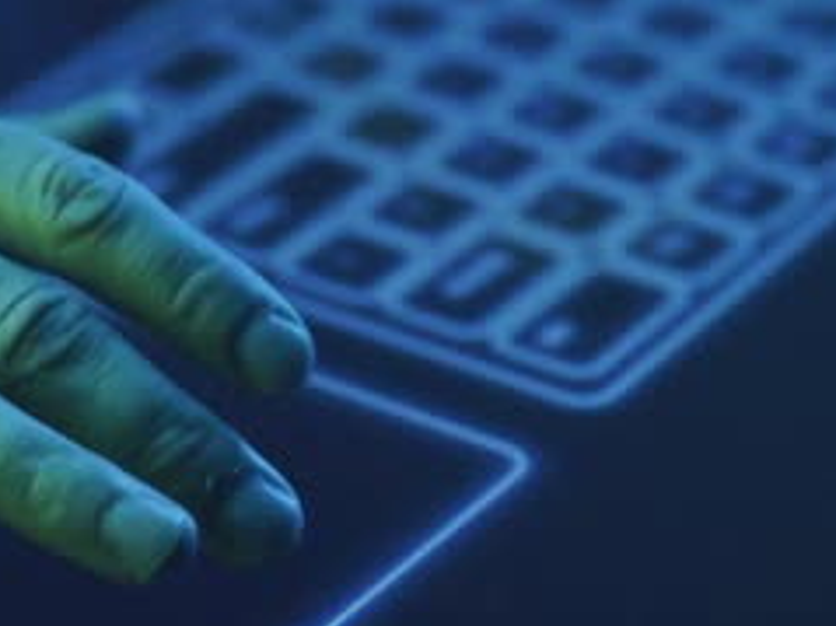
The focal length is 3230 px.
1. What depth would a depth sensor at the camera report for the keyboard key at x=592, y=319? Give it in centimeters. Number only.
66.5
